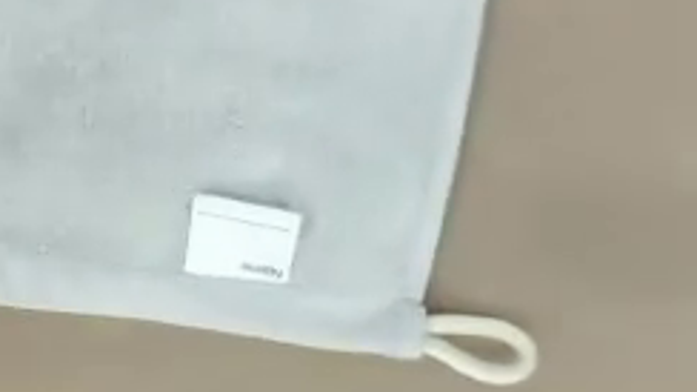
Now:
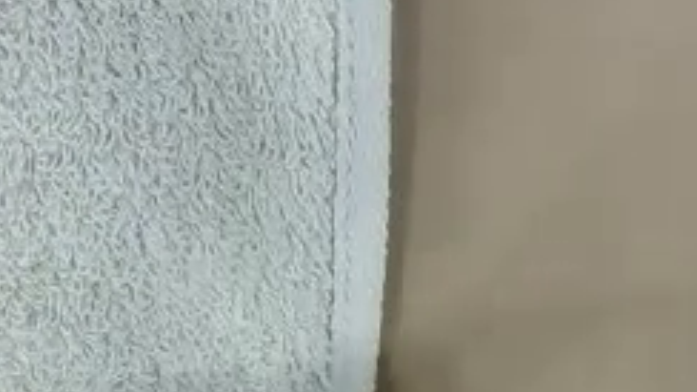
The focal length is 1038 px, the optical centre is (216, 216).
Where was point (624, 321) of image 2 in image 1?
[569, 202]
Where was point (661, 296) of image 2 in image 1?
[589, 193]
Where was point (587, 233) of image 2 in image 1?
[557, 152]
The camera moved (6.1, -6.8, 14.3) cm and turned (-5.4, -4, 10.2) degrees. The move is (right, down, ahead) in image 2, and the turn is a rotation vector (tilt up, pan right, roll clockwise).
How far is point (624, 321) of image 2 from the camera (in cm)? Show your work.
In image 1: (569, 202)
Lens distortion: too large to triangulate
Estimated depth ~ 14.6 cm
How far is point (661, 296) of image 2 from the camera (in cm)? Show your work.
In image 1: (589, 193)
Lens distortion: too large to triangulate
Estimated depth ~ 14.4 cm
